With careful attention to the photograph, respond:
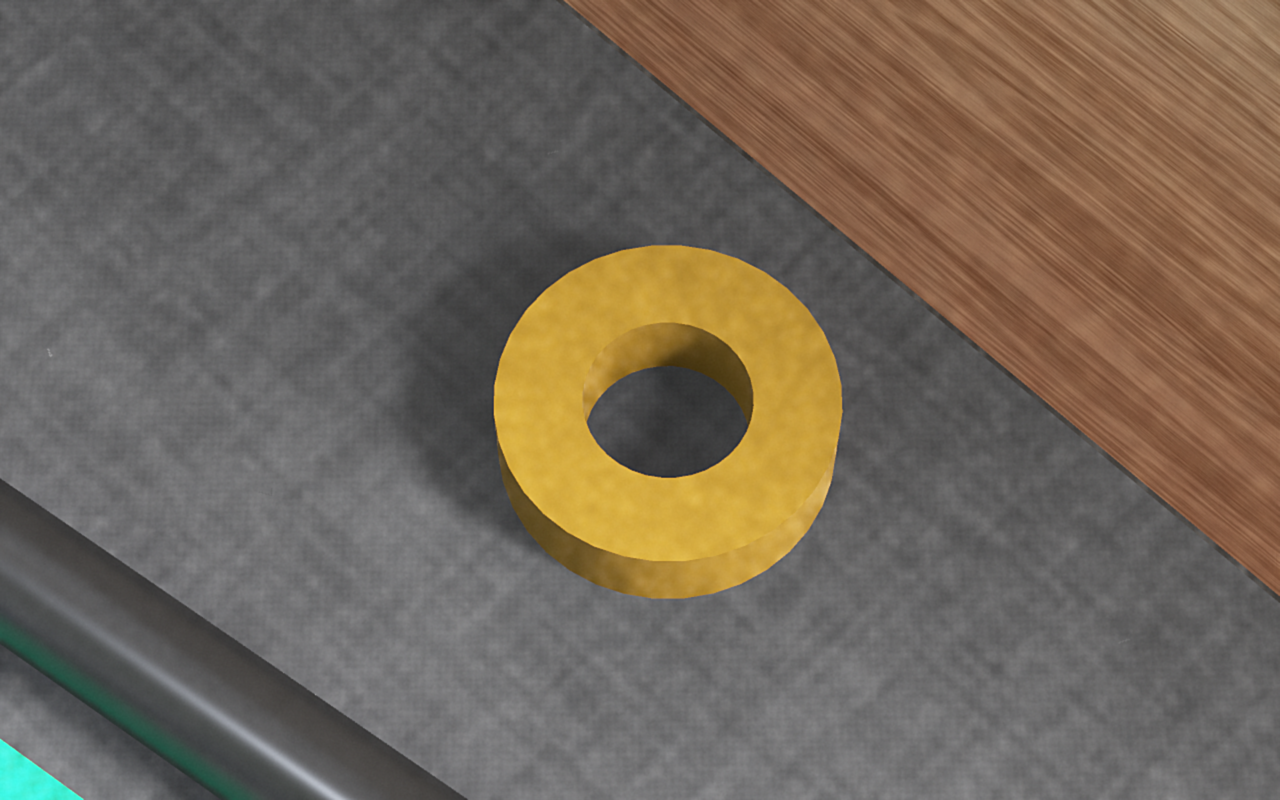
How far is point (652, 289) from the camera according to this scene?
538 millimetres

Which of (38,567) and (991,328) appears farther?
(991,328)

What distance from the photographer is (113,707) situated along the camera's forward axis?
502 mm

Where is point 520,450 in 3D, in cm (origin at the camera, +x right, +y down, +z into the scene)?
(-2.2, 0.9, 52.4)

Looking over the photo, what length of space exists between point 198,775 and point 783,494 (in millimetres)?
117

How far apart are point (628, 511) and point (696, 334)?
40 mm

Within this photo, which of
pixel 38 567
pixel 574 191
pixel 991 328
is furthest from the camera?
pixel 991 328

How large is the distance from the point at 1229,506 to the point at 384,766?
285 mm

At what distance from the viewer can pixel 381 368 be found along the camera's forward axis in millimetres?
552

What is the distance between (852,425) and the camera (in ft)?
1.79

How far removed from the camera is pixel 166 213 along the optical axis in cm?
56.6

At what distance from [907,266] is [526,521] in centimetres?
23.7

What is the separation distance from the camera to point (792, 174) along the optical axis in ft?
2.48

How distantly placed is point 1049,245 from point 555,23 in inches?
6.01

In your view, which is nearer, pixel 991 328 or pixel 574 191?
pixel 574 191

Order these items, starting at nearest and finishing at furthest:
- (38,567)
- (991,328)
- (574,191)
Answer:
(38,567) → (574,191) → (991,328)

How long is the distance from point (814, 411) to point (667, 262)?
0.136 feet

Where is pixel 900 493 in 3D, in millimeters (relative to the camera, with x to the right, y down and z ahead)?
(50, 18, 541)

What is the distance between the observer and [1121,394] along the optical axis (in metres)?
0.70

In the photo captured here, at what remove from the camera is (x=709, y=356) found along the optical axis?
0.54 m

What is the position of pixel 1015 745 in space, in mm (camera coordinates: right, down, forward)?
(69, 63, 520)

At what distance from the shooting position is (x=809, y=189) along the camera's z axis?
0.76 metres
